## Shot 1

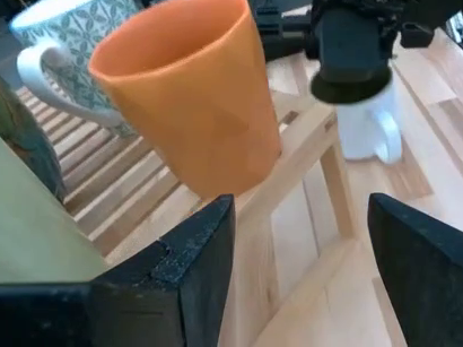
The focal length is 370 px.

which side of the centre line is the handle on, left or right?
right
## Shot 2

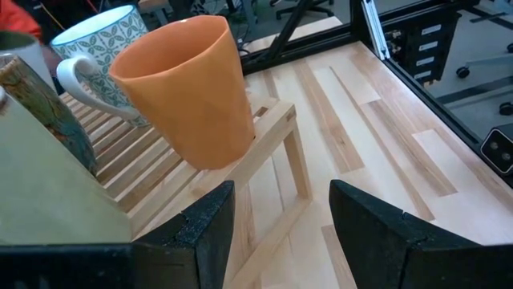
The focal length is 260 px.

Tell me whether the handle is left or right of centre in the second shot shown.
left
